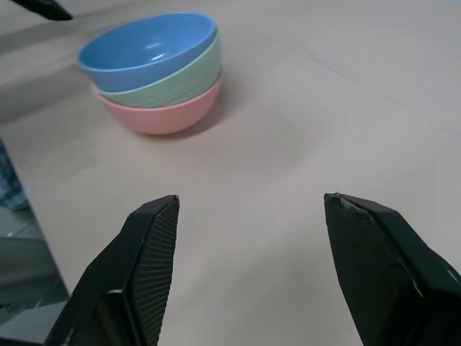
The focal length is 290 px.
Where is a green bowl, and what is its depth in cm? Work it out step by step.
Position in the image: (191, 81)
Endpoints: (122, 104), (220, 59)
Apparent span = √((220 − 122)² + (104 − 59)²) = 108 px
Actual span ≈ 10.0 cm
Distance = focal length × actual span ÷ apparent span = 290 × 10.0 ÷ 108 = 26.9 cm
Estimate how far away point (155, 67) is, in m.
0.23
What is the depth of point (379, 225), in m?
0.07
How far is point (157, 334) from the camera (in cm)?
7.2
